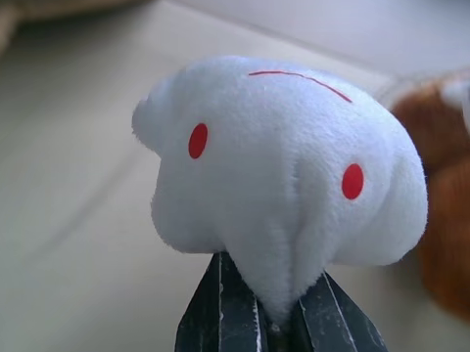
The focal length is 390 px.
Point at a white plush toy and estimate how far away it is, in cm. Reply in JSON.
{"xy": [290, 173], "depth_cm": 6.6}
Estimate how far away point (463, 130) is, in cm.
14.4
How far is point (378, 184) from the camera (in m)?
0.07
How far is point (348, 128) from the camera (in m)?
0.07
